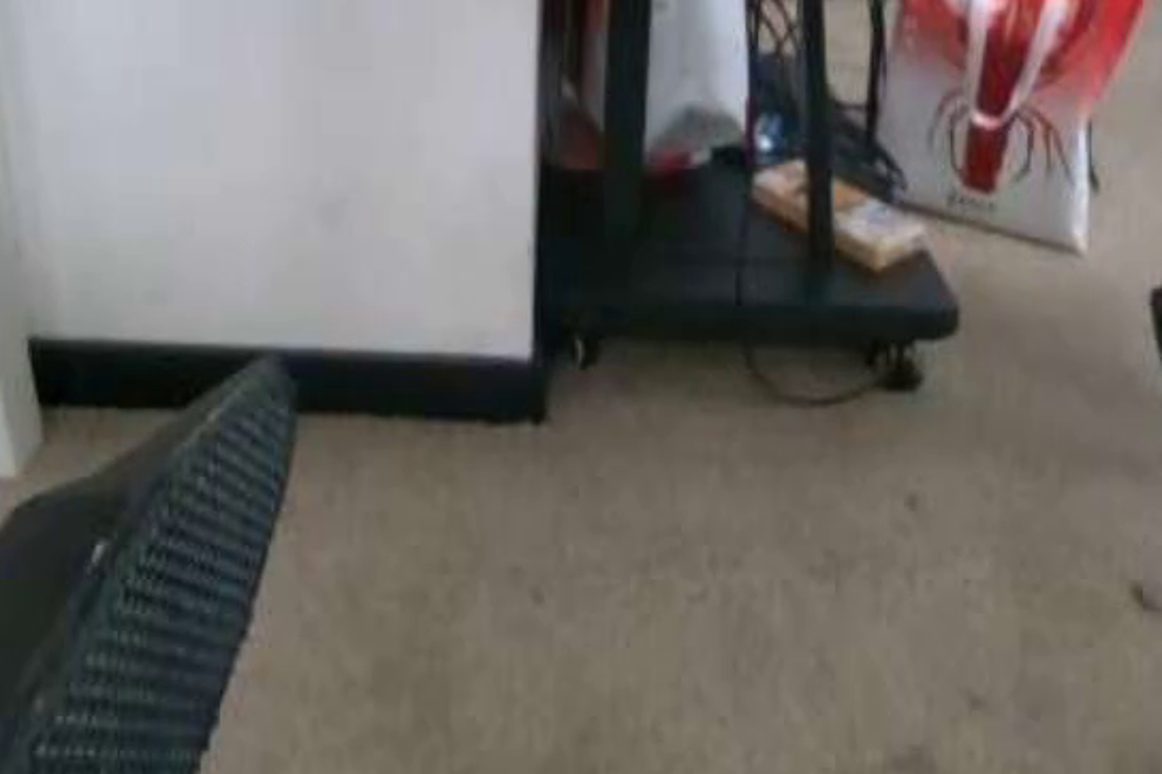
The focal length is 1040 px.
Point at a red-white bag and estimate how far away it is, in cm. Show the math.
Pixel: (1017, 11)
Edges: (893, 41), (1102, 93)
Size in pixels = sqrt((1102 - 893)^2 + (93 - 41)^2) = 215 px
Real size: about 25.6 cm
Distance from the camera = focal length * real size / size in pixels = 1040 * 25.6 / 215 = 123.8 cm
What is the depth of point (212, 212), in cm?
87.2
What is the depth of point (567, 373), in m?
1.016
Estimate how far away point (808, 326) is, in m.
1.007
